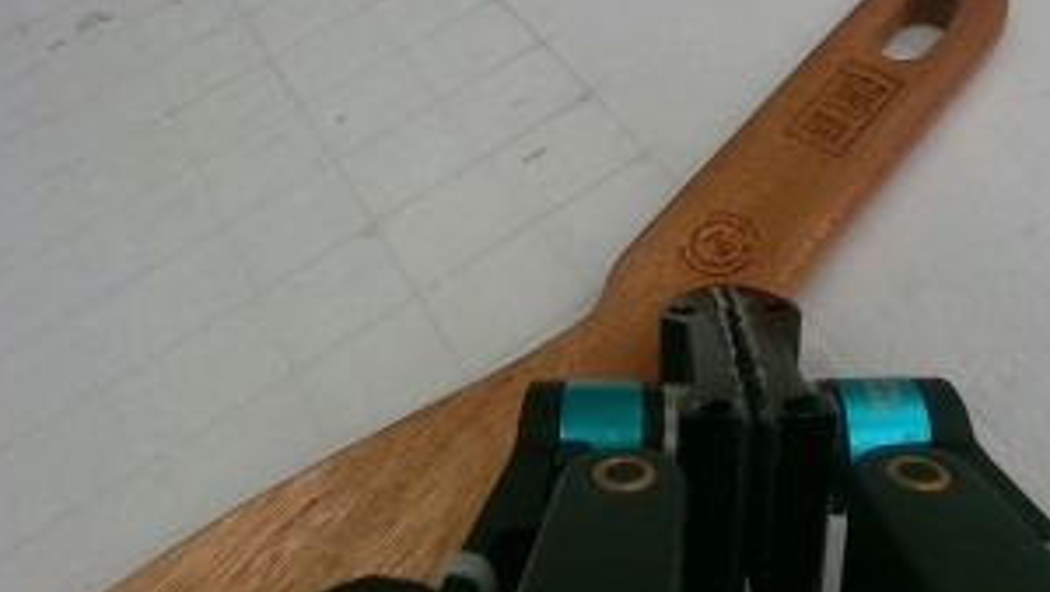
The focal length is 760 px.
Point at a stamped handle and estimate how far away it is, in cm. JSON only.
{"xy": [750, 225], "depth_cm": 10.7}
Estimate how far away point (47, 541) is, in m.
0.116
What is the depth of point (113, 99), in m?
0.167
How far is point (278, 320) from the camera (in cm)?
13.1
